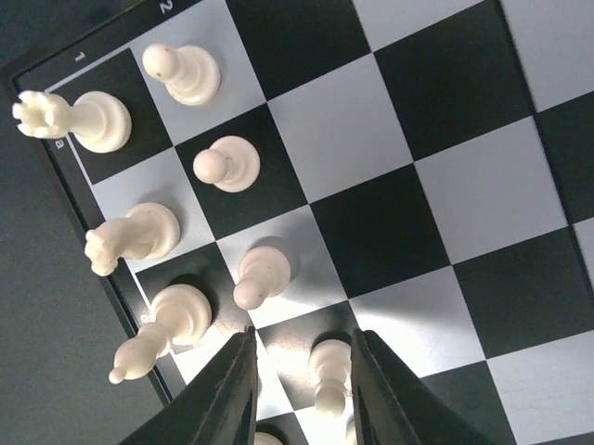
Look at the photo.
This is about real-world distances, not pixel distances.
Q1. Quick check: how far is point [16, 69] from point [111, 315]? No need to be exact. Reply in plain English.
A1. It comes to 9 cm.

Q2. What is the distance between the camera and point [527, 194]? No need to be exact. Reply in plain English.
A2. Depth: 10 cm.

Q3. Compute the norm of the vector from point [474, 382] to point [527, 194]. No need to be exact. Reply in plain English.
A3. 6 cm or so.

